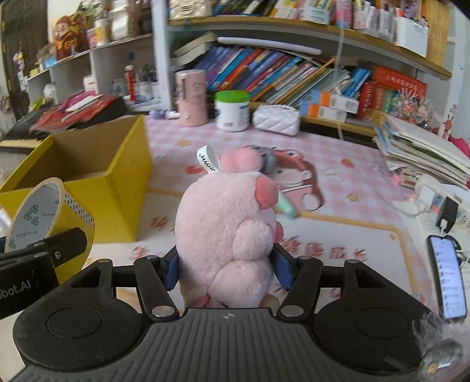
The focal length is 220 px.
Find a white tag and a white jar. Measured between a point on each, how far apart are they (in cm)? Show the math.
White tag: pixel (208, 158), depth ≈ 13.6 cm
White jar: pixel (232, 110), depth ≈ 53.8 cm
Gap across the image ≈ 19.7 cm
Depth gap = 53.8 - 13.6 = 40.2 cm
Total distance = √(gap across the image² + depth gap²) = √(19.7² + 40.2²) = 44.8 cm
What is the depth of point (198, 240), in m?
0.113
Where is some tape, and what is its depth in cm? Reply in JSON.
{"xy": [49, 211], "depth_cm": 15.8}
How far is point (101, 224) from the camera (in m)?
0.264
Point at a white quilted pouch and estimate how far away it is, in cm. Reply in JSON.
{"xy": [276, 118], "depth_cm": 54.1}
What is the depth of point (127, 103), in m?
0.790
